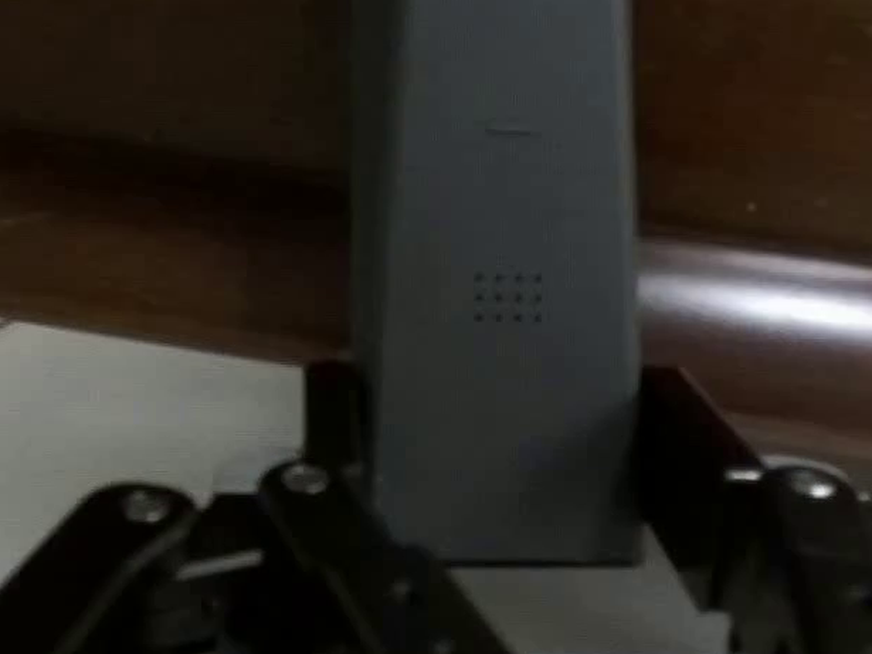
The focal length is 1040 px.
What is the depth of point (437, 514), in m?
0.158
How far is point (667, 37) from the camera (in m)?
0.203
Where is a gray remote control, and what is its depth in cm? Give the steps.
Location: (512, 200)
Opposite edges: (352, 178), (634, 178)
Size in the image = 634 - 352 = 282 px
True size ≈ 4.4 cm
Depth = focal length × true size / size in the image = 1040 × 4.4 / 282 = 16.2 cm
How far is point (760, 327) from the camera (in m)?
0.195
